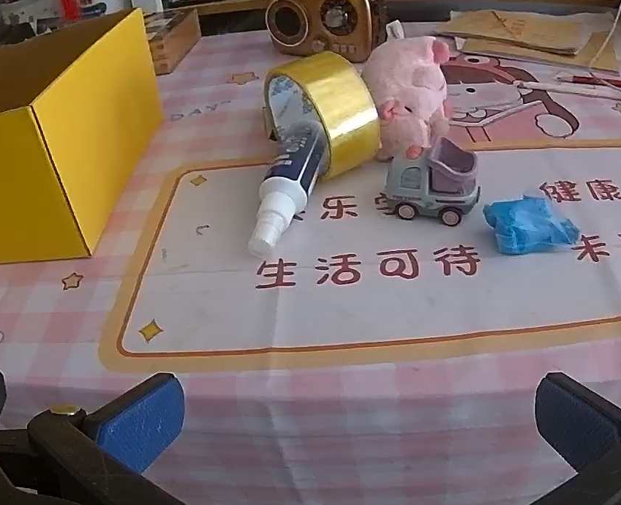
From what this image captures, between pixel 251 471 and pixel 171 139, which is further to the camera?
pixel 171 139

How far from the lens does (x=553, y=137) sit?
430mm

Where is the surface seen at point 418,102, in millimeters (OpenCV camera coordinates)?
(79, -111, 387)

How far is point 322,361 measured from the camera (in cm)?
28.0

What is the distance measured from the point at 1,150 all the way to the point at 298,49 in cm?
39.5

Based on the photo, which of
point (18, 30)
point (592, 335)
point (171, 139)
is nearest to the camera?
point (592, 335)

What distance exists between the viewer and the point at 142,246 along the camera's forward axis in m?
0.371

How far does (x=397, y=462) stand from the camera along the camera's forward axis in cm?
28.6

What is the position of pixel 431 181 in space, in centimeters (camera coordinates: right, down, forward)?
(7.7, -4.6, 34.3)

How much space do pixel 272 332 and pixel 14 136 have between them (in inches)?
7.94

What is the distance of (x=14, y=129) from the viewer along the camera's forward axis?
298 millimetres

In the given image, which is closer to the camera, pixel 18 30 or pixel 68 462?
pixel 68 462

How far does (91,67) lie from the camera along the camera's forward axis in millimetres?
368

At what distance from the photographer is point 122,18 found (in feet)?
1.485

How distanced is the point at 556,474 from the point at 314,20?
0.513 m

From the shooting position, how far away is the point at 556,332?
0.274 m

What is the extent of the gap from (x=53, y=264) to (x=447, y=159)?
285mm

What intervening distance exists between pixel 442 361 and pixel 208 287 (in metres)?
0.148

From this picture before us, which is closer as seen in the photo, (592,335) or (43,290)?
(592,335)

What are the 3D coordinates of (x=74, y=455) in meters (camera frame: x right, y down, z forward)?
(-0.037, 0.031, 0.076)

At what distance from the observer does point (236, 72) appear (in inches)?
23.82

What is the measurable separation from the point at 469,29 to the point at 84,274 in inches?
21.22

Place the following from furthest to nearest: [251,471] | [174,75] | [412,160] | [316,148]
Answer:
[174,75] → [316,148] → [412,160] → [251,471]
